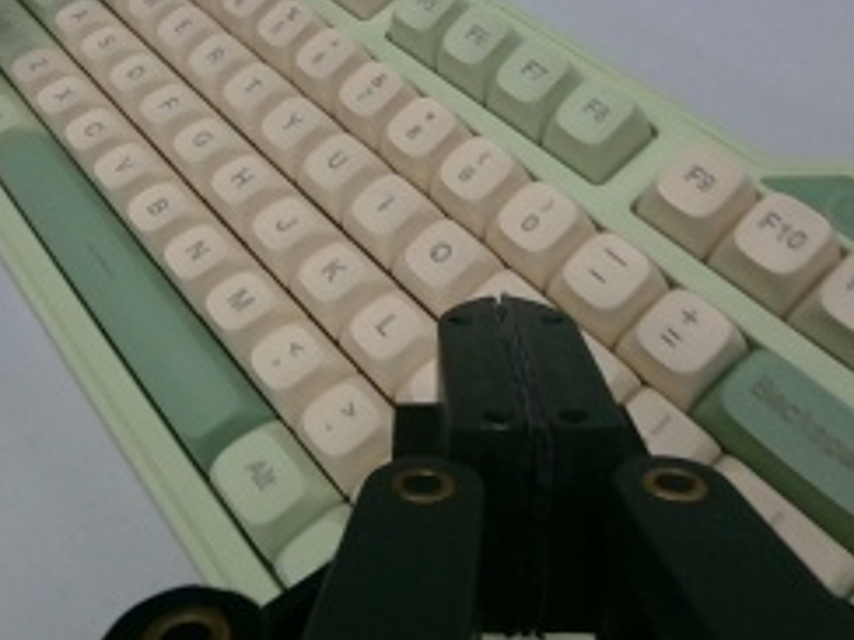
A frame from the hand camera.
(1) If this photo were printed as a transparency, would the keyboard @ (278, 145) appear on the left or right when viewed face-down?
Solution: right
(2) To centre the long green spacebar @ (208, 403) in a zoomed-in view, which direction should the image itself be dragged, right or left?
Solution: right
